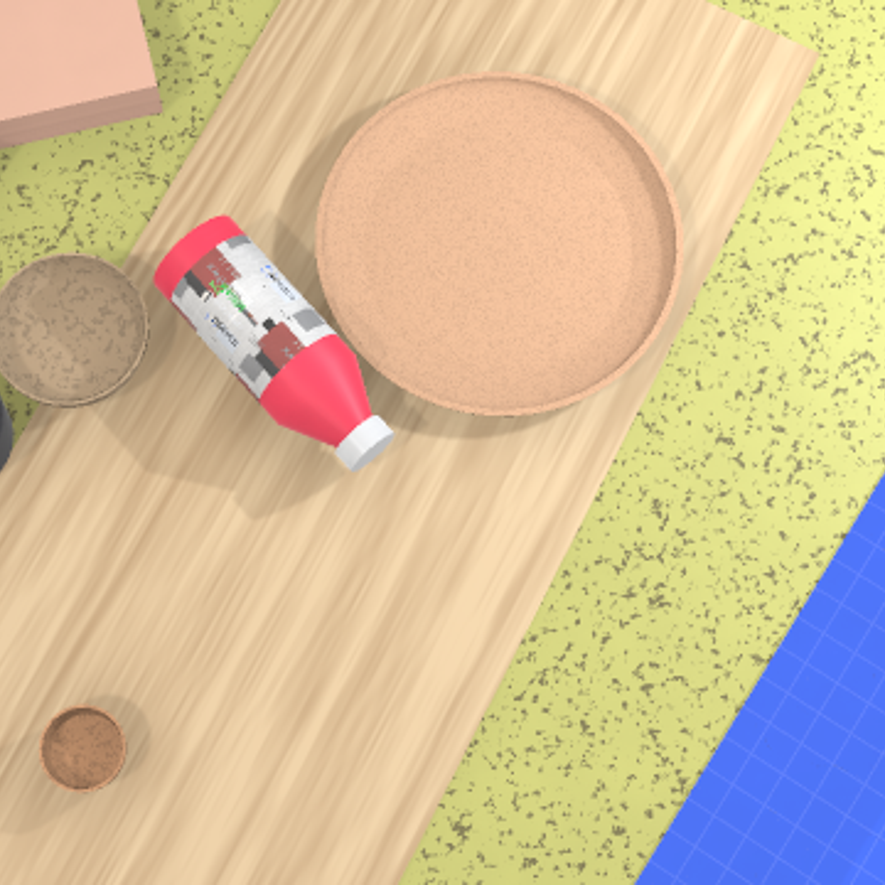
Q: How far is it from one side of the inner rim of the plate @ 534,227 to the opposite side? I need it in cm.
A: 19.4
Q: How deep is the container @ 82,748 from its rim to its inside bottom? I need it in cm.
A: 1.5
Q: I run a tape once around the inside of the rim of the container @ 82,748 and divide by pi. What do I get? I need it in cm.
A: 4.1
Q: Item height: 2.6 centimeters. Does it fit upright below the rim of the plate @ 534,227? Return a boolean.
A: false
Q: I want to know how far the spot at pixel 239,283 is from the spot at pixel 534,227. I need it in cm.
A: 17.6
